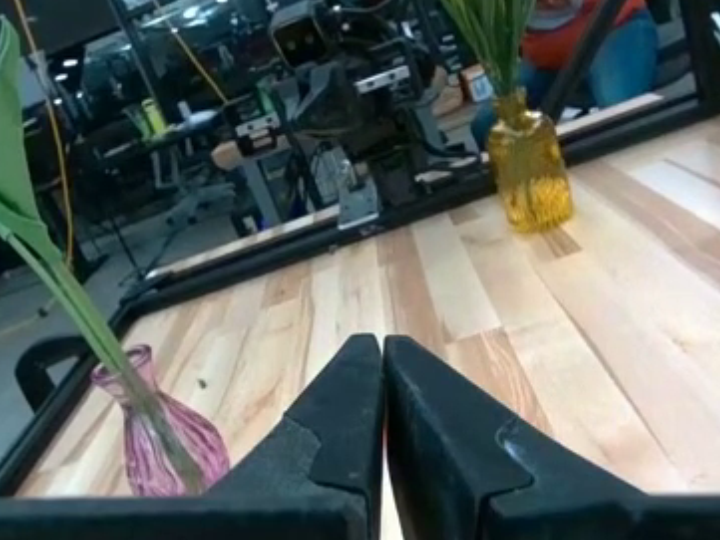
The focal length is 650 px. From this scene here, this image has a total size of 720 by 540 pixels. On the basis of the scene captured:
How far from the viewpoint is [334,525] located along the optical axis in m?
0.036

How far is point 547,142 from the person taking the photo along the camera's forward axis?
0.593 metres

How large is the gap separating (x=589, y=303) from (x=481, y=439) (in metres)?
0.426

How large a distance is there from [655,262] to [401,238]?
0.288m

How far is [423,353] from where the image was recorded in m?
0.099

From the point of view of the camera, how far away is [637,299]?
0.451m

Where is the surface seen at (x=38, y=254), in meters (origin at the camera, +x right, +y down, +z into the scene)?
(-0.151, -0.008, 0.295)

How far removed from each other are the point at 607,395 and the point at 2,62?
13.47 inches

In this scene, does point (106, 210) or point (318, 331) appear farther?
point (106, 210)

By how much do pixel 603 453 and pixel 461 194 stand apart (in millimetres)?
447

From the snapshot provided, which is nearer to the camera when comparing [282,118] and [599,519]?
[599,519]

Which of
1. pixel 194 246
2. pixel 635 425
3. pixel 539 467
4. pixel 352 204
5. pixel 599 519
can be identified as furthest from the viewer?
pixel 194 246

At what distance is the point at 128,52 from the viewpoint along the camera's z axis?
14.683 ft

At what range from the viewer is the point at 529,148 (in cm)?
58.7

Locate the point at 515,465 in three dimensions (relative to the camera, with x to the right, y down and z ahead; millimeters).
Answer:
(15, 19, 65)

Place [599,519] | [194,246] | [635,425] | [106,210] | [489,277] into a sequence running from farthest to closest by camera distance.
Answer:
[106,210] > [194,246] > [489,277] > [635,425] > [599,519]

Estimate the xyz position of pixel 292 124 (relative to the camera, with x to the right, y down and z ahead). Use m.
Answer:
(-0.055, -0.118, 0.520)

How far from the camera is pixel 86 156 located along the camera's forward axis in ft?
14.078

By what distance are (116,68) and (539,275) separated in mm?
4596

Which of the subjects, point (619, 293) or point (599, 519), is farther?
point (619, 293)

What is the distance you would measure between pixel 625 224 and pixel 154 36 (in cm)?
457.4

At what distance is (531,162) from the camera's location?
591 millimetres

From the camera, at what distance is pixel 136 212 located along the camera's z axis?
4.840 m
